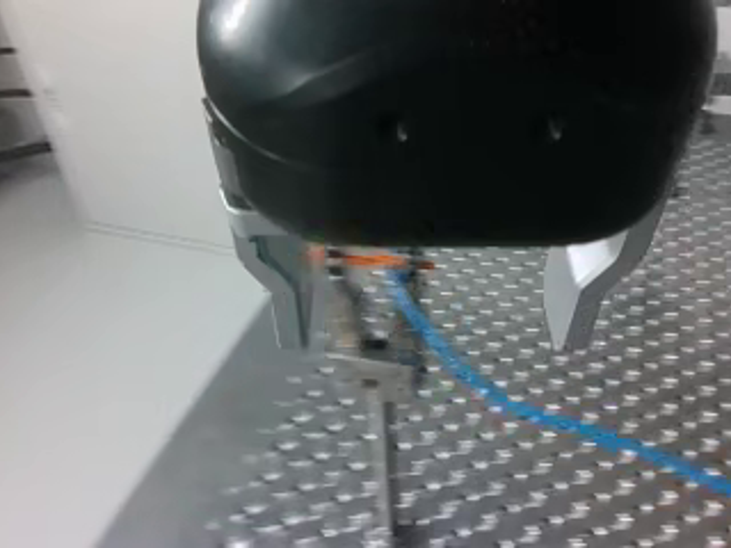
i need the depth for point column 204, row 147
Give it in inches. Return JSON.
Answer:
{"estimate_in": 60.6}
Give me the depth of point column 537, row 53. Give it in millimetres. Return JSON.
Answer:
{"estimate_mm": 80}
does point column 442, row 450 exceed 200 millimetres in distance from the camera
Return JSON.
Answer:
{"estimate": true}
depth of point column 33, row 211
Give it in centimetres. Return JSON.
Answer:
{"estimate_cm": 191.6}
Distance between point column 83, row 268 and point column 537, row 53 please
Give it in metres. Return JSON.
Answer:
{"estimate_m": 1.772}
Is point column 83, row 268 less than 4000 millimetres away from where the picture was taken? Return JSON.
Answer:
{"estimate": true}
